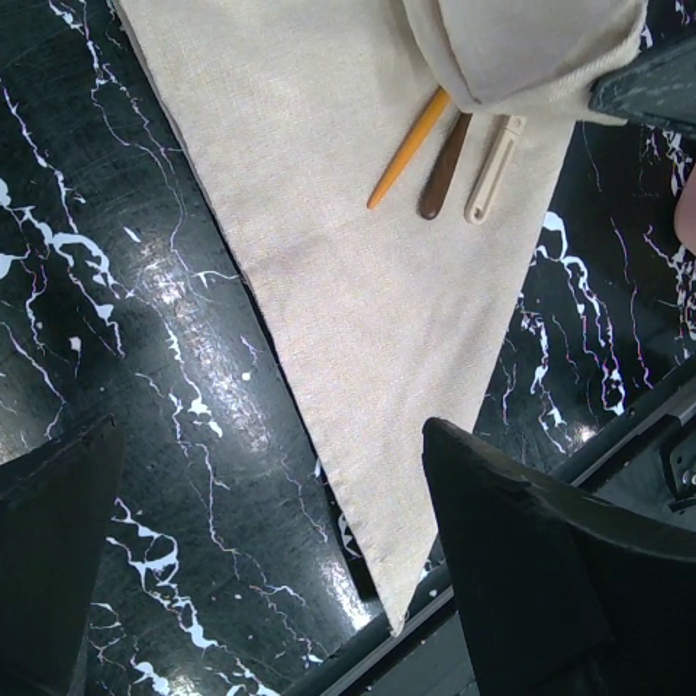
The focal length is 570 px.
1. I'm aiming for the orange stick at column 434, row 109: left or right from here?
right
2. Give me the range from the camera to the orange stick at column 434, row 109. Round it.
0.32 meters
